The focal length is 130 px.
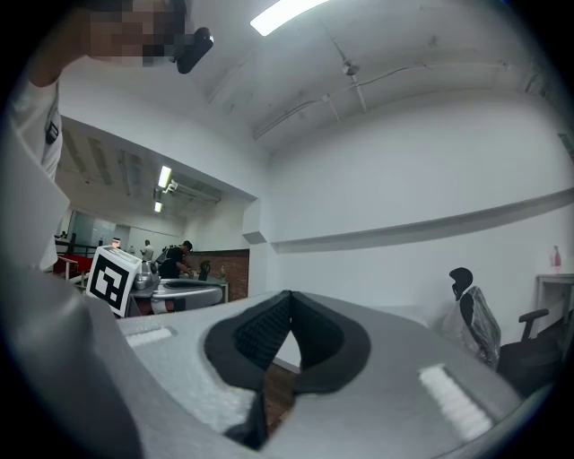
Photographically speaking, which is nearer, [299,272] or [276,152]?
[299,272]

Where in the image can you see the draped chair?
[472,316]

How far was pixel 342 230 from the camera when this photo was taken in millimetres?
1204

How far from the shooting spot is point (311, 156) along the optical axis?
1.635 metres

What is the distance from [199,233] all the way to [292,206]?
12.256 ft

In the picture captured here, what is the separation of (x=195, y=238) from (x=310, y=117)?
4679mm

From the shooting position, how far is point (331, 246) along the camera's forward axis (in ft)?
4.575

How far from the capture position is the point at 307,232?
1.431m

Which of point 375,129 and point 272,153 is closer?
point 375,129

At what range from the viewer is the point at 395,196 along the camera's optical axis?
963 mm

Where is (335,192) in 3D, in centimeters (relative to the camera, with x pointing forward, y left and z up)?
(132.4, -45.7, 35.4)

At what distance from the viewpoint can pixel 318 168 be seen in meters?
1.524

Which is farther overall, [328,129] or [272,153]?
[272,153]

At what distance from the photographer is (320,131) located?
164.9 centimetres

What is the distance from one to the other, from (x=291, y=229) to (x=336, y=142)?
1192mm

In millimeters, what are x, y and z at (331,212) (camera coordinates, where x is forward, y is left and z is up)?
(1310, -400, 139)

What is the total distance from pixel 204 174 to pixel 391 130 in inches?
81.03

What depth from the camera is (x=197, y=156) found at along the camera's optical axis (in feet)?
3.931
